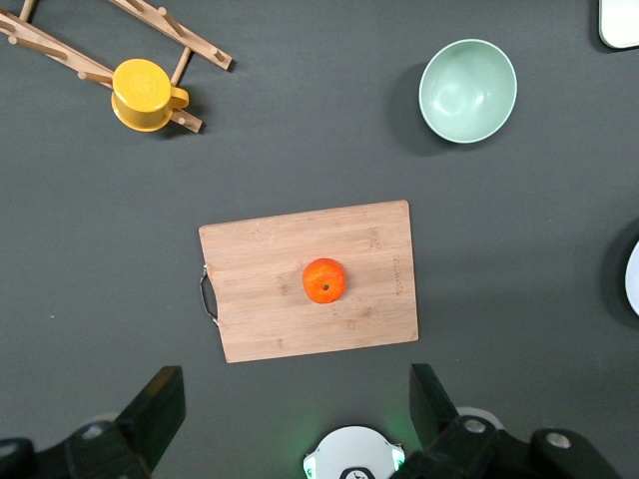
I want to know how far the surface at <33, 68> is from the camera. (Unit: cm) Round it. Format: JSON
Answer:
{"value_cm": 56}
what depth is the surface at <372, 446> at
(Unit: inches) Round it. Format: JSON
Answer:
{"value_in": 27}
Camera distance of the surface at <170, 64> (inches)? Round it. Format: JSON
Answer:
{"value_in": 22}
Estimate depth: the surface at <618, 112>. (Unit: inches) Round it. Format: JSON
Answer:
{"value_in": 23}
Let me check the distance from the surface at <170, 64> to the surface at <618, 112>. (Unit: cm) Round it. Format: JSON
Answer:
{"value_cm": 68}
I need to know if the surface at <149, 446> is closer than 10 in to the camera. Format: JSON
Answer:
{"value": true}
